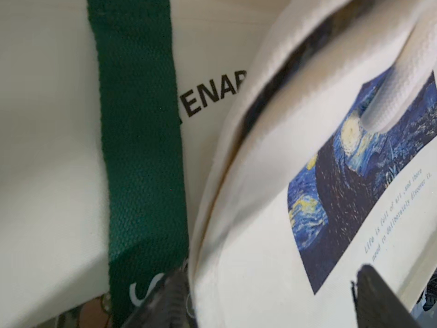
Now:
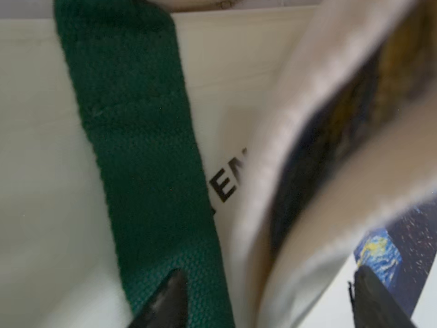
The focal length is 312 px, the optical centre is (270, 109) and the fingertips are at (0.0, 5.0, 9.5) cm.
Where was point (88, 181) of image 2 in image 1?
[88, 60]
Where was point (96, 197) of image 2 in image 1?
[92, 74]
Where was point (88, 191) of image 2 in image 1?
[87, 69]
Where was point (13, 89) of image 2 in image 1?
out of view
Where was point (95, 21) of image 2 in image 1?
out of view
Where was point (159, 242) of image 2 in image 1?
[134, 129]
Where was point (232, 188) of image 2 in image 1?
[197, 107]
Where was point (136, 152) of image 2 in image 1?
[126, 52]
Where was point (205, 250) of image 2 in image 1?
[172, 148]
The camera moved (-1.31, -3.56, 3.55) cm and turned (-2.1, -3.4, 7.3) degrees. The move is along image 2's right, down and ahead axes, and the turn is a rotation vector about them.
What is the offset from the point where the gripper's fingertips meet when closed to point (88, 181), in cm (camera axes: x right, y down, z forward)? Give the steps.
Match in image 1: (88, 60)
Lens distortion: small, but non-square pixels can throw off triangulation
Depth ~ 10.0 cm
Right of the camera = (x - centre x) * depth / focal length = (88 - 270) * 10.0 / 312 = -5.8 cm
Down from the camera = (y - centre y) * depth / focal length = (181 - 109) * 10.0 / 312 = 2.3 cm
From the fingertips = (right, down, depth) - fingertips = (-5.8, 2.3, 10.0) - (0.0, 5.0, 9.5) = (-5.8, -2.7, 0.5) cm
Between the fingers? no
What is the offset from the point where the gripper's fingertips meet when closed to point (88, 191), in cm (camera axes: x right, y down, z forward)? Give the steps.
Match in image 1: (87, 69)
Lens distortion: small, but non-square pixels can throw off triangulation
Depth ~ 10.0 cm
Right of the camera = (x - centre x) * depth / focal length = (88 - 270) * 10.0 / 312 = -5.8 cm
Down from the camera = (y - centre y) * depth / focal length = (191 - 109) * 10.0 / 312 = 2.6 cm
From the fingertips = (right, down, depth) - fingertips = (-5.8, 2.6, 10.0) - (0.0, 5.0, 9.5) = (-5.8, -2.4, 0.5) cm
Between the fingers? no
